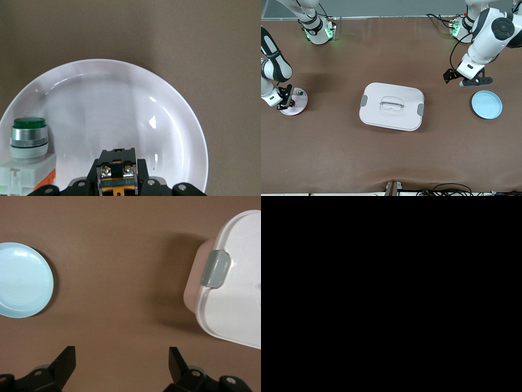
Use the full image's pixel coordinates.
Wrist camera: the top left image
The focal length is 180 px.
Relative to the camera, is the spot at pixel column 13, row 80 farther off than the silvery green-capped button at column 28, row 137?
Options: No | Yes

Yes

Guess how far the tiny black oblong orange switch at column 117, row 180 is from the lens.
Options: 12.5 cm | 8.4 cm

12.5 cm

Guess how far the spot at pixel column 115, row 19 is from the lens.
Options: 150.9 cm | 34.2 cm | 71.8 cm | 16.3 cm

16.3 cm

Distance of the spot at pixel column 163, row 127 from the lens?
Options: 8.6 cm | 16.3 cm | 4.5 cm | 2.4 cm

16.3 cm

